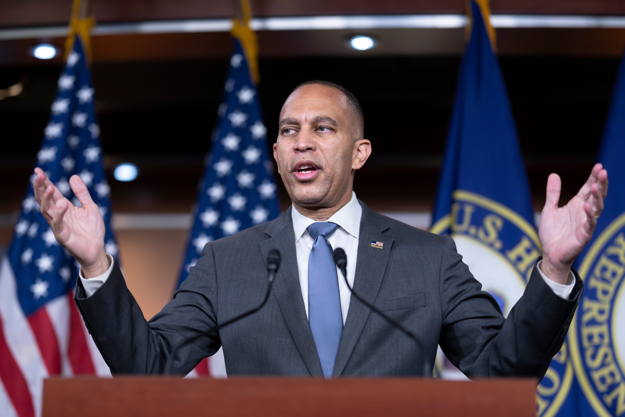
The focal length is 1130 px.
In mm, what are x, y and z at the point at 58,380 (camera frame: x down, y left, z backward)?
(295, 435, -1929)

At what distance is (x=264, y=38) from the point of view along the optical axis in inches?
288

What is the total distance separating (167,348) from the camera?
2998 millimetres

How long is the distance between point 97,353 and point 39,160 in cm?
129

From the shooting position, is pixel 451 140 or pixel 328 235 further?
pixel 451 140

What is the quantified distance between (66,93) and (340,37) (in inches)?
68.7

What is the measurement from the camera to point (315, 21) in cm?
701

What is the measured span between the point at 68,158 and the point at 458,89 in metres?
2.36

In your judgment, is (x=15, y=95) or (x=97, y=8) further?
(x=15, y=95)

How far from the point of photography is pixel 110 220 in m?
6.68

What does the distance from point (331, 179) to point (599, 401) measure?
2.91 meters

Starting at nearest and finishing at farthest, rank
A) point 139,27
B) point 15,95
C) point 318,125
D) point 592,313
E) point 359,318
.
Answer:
1. point 359,318
2. point 318,125
3. point 592,313
4. point 139,27
5. point 15,95

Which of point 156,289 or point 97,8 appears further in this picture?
point 156,289

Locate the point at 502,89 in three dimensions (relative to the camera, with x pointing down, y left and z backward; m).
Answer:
(-0.68, -1.08, -6.40)

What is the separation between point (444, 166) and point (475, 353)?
3465mm

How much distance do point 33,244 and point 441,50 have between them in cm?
295

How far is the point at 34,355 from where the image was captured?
244 inches

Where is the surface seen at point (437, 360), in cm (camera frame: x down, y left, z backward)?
(82, -68, -609)

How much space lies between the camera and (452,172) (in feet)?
20.9

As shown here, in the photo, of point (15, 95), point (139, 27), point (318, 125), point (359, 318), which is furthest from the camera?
point (15, 95)

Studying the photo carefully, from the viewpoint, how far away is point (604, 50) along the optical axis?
24.0ft

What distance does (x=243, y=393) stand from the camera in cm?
183

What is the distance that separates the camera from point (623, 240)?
19.6ft
